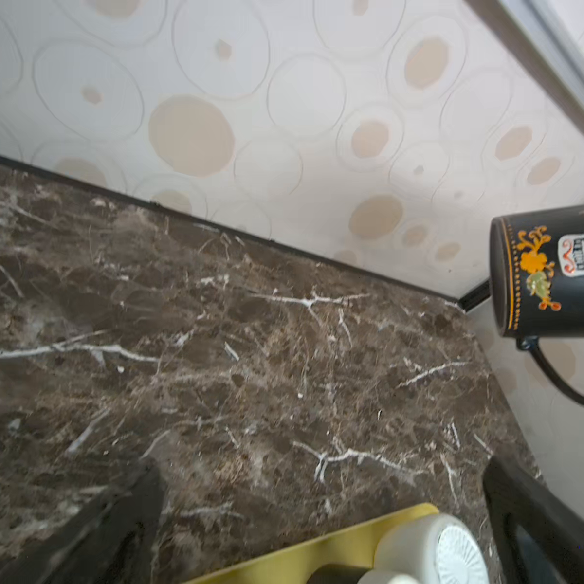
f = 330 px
[request] Report the yellow tray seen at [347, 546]'s offset above or below the gripper's aim line in the gripper's frame. Reply in plain English.
[reply] Looks like 30.2 centimeters down.
[request] Give the along-axis distance from the fingertip plane to the yellow tray. Reply in plain English.
[reply] About 14.1 centimeters along the axis.
[request] Find the left/right offset of the yellow tray relative to the tips of the gripper. Reply in plain English.
[reply] Looks like 2.6 centimeters right.
